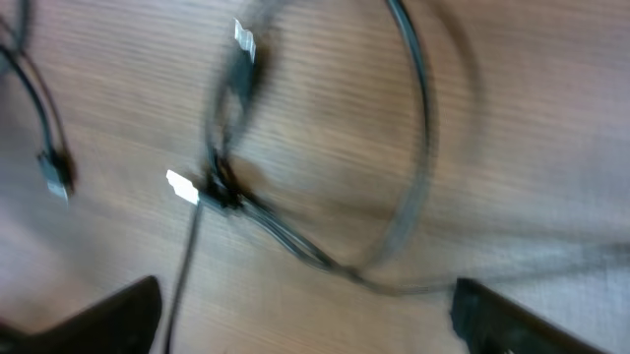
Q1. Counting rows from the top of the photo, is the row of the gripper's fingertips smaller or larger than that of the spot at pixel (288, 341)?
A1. smaller

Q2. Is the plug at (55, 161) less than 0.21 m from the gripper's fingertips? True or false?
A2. true

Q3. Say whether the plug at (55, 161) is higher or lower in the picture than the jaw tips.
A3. higher

